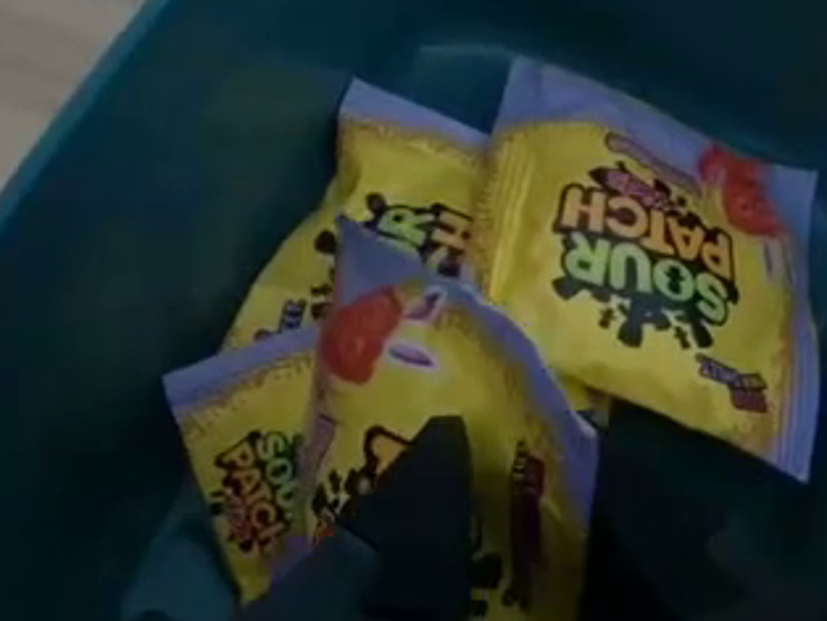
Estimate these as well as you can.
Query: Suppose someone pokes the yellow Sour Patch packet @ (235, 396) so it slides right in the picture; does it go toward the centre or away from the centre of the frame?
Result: toward the centre
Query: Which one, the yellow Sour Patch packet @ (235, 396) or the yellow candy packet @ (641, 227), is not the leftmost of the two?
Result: the yellow candy packet
